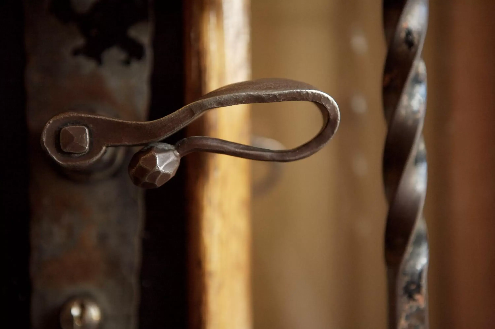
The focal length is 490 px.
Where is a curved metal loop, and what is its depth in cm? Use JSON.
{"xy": [190, 113], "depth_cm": 20.1}
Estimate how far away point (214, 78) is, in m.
0.241
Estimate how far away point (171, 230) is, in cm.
25.4
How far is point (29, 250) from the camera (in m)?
0.242
